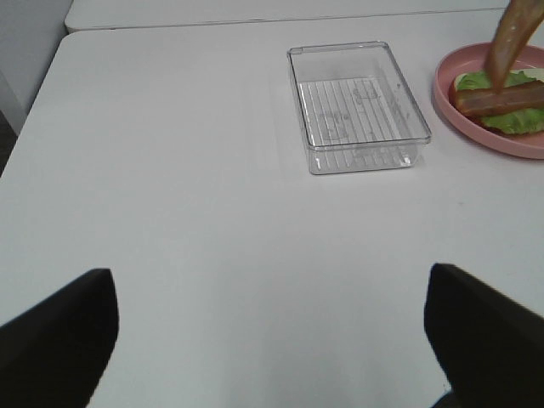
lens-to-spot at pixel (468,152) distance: 497 mm
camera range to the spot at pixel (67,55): 635 mm
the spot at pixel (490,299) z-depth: 95 mm
